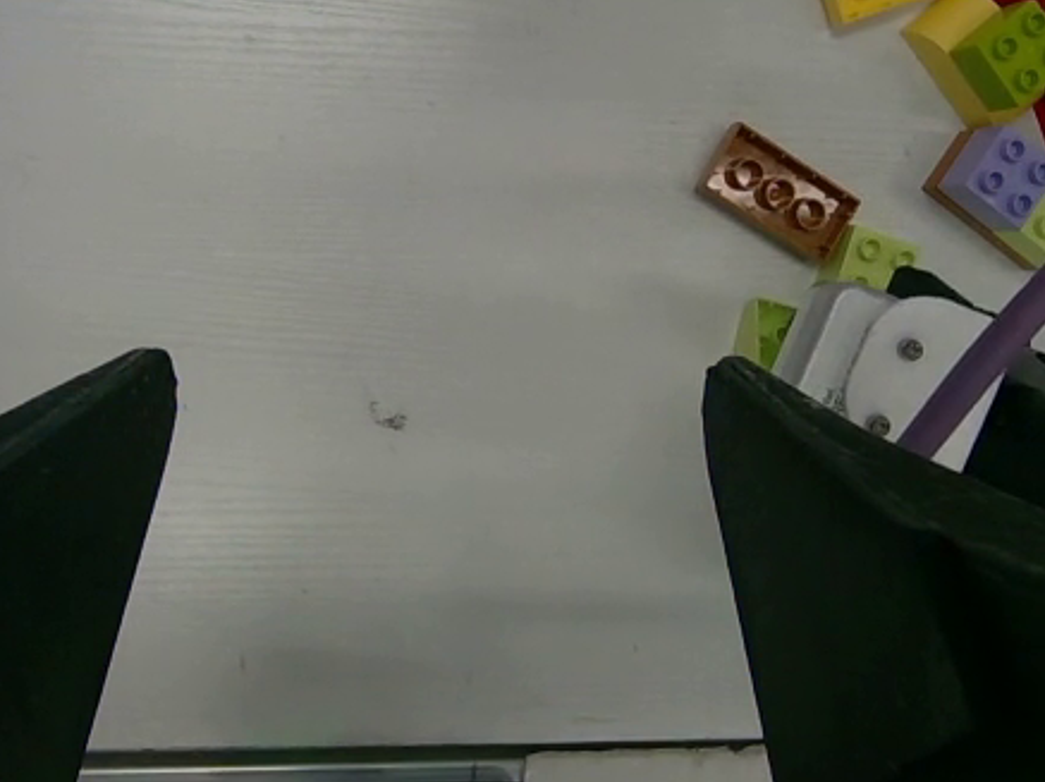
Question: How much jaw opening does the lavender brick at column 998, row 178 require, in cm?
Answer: 3 centimeters

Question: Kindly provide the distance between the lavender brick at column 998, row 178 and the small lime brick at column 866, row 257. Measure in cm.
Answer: 6 centimeters

